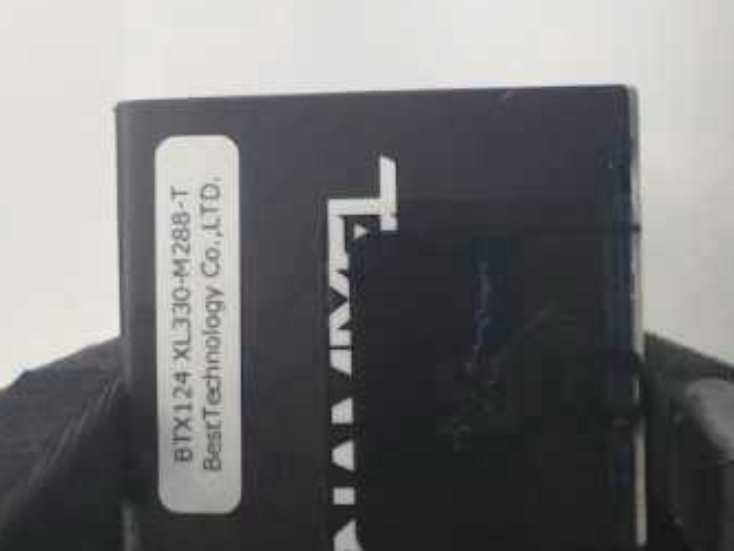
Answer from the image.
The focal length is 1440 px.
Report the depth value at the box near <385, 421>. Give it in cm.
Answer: About 13.6 centimeters
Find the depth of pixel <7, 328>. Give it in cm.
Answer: About 19.1 centimeters
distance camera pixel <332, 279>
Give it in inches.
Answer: About 5.4 inches
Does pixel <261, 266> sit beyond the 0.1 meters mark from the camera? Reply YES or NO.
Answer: YES
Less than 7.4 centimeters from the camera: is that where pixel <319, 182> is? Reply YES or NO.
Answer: NO
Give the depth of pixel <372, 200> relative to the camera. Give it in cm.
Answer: About 13.8 centimeters
